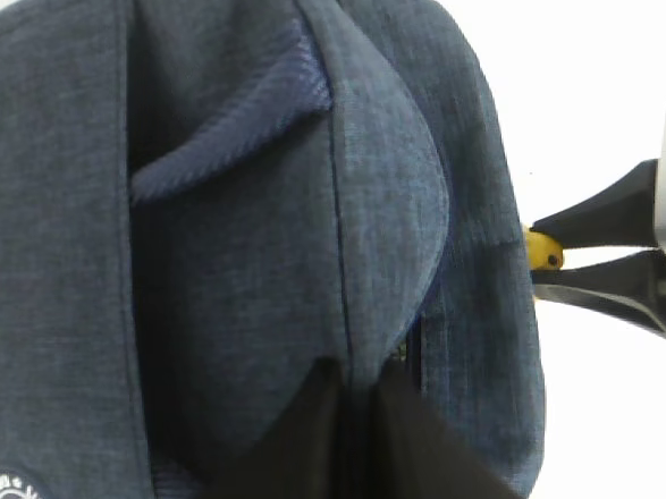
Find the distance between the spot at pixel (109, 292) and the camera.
In this image, the depth of the spot at pixel (109, 292) is roughly 130 mm.

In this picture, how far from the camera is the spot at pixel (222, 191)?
Measured from the camera, the spot at pixel (222, 191) is 126 mm away.

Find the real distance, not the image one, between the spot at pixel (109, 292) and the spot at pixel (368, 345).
A string stretched from the spot at pixel (109, 292) to the spot at pixel (368, 345) would measure 62 mm.

